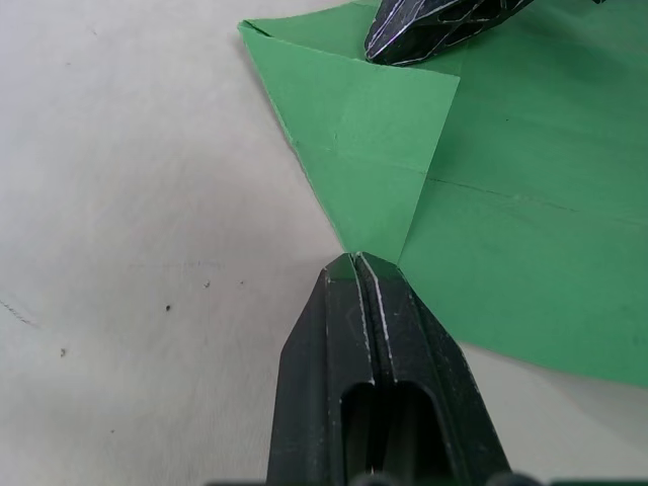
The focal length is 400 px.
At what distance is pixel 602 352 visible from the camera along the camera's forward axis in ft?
0.289

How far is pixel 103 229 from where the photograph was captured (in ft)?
0.335

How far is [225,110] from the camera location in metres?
0.115

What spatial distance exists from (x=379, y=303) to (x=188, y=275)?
0.170 ft

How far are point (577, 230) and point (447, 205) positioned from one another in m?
0.034

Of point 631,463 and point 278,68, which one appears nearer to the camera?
point 631,463

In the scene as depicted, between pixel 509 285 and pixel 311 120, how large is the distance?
0.068 metres

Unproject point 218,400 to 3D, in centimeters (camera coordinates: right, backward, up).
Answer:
(-2.3, -8.6, -3.5)

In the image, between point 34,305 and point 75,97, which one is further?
point 75,97

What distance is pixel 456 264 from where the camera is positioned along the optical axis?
0.098 metres

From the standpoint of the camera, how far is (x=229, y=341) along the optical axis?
0.092 meters

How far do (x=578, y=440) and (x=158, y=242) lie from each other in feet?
0.359

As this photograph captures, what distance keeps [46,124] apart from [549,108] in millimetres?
146

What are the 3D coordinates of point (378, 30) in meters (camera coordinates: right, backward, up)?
(0.016, -0.116, 0.062)

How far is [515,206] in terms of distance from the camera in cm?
10.4

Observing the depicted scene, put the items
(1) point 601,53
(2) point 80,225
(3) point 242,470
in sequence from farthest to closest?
(1) point 601,53 > (2) point 80,225 > (3) point 242,470

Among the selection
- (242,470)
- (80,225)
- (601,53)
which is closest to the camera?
(242,470)

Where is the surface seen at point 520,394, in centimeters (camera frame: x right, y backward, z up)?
(4.5, -9.0, -3.5)

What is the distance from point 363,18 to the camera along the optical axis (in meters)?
0.123

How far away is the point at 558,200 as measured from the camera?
104mm

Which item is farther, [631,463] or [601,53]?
[601,53]

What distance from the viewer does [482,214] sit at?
0.103m
